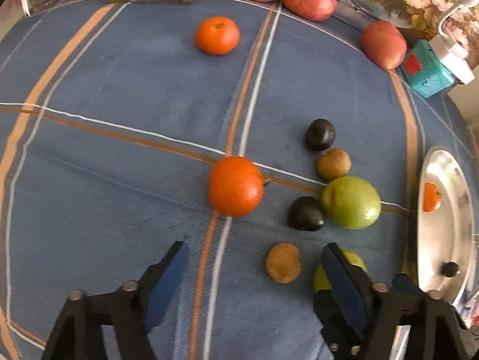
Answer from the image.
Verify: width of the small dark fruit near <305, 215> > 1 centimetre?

Yes

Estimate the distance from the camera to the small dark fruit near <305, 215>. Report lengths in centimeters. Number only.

13.2

